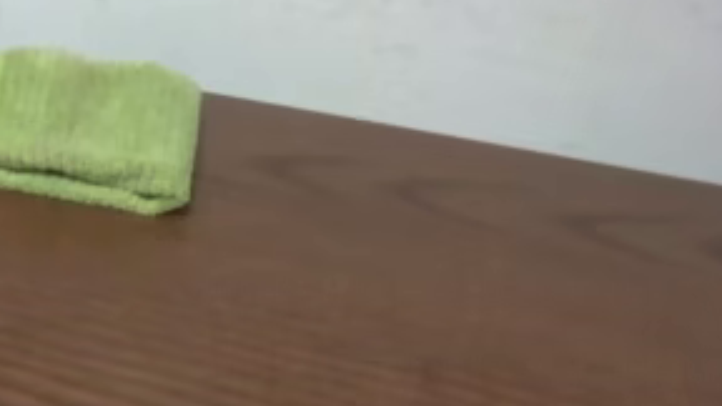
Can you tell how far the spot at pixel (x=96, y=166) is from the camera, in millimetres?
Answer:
445mm
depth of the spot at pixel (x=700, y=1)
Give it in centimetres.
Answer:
61.9cm
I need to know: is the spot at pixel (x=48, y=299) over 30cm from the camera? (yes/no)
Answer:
yes
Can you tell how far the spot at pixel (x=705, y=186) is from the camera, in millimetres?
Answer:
652mm
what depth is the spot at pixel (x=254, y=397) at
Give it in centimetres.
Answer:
34.5cm
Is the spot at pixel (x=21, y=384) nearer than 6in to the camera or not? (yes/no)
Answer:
no
